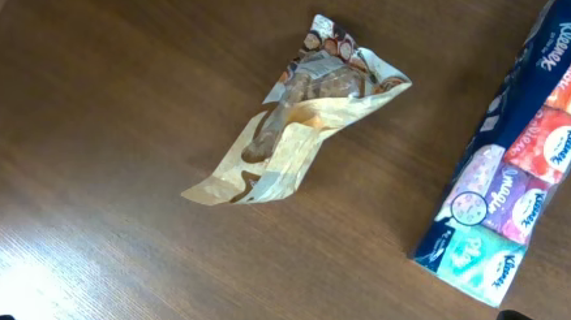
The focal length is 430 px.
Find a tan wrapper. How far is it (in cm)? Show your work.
Pixel: (320, 115)
Endpoints: (248, 202), (364, 48)
Apparent size = √((364 − 248)² + (202 − 48)²) = 193 px
Actual size ≈ 16.6 cm
Depth = focal length × actual size / apparent size = 430 × 16.6 / 193 = 37.0 cm
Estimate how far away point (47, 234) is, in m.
0.45
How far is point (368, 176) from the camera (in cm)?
40.6
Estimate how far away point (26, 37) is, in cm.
48.0
